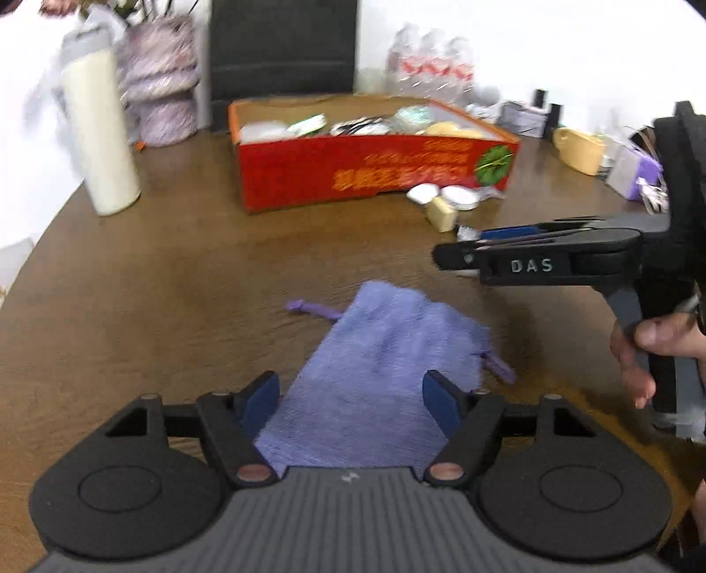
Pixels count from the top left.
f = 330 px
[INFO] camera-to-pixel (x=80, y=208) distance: 31.0 cm
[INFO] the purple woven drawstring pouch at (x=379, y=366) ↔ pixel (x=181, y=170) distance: 37.6 cm
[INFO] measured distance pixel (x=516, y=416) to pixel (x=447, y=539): 5.4 cm
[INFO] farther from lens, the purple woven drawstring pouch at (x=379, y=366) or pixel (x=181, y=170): pixel (x=181, y=170)
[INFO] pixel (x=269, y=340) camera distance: 19.1 cm
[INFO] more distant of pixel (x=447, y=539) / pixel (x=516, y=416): pixel (x=516, y=416)
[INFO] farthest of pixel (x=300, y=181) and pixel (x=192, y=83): pixel (x=192, y=83)
